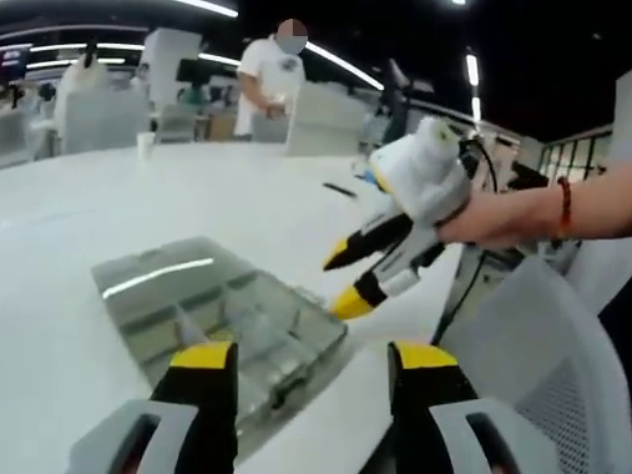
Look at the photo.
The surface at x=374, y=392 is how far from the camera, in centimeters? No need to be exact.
Close to 22 cm.
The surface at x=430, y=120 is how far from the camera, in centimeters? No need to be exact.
Close to 18 cm.
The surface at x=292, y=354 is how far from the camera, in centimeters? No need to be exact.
Close to 19 cm.
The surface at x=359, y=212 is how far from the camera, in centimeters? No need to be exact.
Close to 67 cm.
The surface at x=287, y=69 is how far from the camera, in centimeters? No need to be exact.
Close to 143 cm.
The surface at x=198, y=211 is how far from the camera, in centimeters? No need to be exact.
Close to 48 cm.
